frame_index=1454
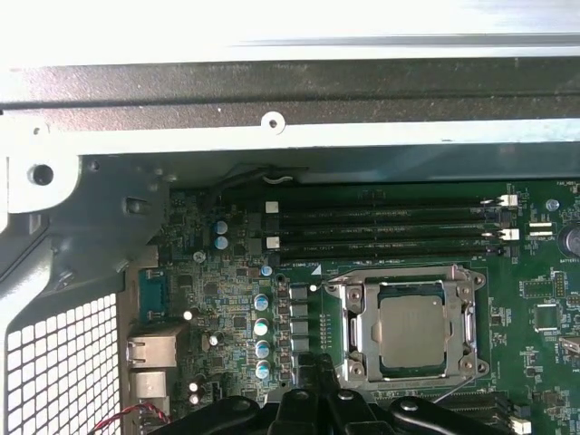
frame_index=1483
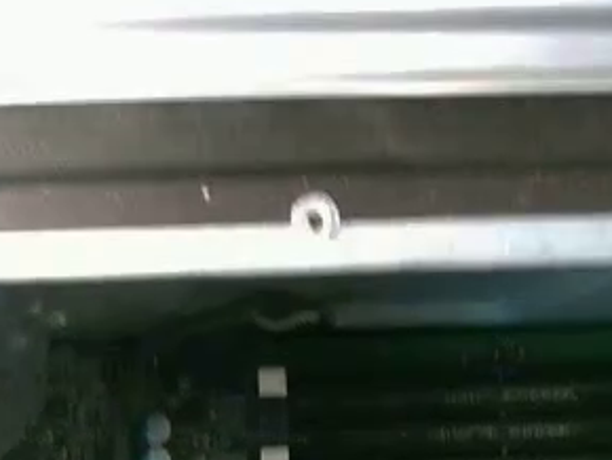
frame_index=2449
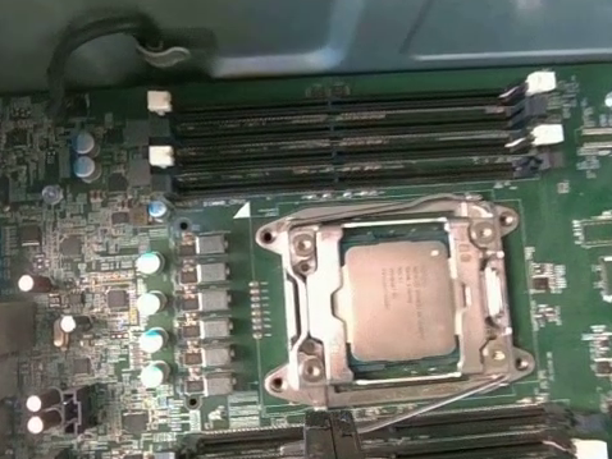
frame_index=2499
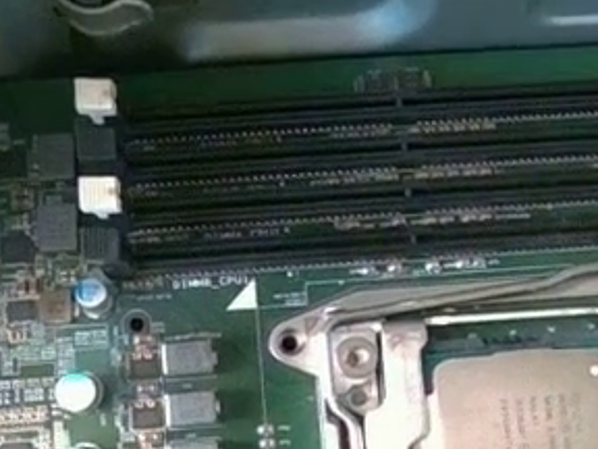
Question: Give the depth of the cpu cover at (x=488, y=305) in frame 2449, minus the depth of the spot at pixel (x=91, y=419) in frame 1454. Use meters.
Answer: 0.03

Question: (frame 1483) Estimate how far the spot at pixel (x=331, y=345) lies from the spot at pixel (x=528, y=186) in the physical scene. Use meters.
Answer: 0.15

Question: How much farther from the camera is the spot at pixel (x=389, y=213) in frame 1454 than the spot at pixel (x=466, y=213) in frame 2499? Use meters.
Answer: 0.04

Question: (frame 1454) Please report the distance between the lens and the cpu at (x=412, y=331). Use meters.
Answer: 0.22

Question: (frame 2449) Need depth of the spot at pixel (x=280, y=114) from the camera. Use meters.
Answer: 0.20

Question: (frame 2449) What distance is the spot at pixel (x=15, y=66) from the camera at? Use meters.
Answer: 0.18

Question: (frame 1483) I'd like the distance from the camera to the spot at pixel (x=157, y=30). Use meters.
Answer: 0.27

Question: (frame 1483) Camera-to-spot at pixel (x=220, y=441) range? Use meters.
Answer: 0.22

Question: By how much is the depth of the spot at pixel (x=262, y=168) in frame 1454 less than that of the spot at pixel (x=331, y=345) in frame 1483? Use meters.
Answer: 0.05

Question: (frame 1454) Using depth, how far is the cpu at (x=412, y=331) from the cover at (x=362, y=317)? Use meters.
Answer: 0.03

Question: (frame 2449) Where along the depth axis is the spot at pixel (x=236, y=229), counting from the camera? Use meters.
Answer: 0.20

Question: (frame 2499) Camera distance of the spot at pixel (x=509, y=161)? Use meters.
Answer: 0.18

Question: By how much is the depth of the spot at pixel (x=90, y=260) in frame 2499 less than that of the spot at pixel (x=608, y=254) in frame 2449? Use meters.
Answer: 0.05

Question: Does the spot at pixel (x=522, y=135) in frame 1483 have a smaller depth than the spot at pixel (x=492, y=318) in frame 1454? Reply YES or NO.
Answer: YES

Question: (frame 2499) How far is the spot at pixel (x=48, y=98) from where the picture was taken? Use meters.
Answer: 0.18

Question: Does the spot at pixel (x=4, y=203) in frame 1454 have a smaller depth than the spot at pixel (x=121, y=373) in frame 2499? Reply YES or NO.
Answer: YES

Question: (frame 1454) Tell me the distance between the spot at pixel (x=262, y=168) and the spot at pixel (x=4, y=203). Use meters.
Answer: 0.12

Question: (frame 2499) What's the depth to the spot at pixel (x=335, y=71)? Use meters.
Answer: 0.19

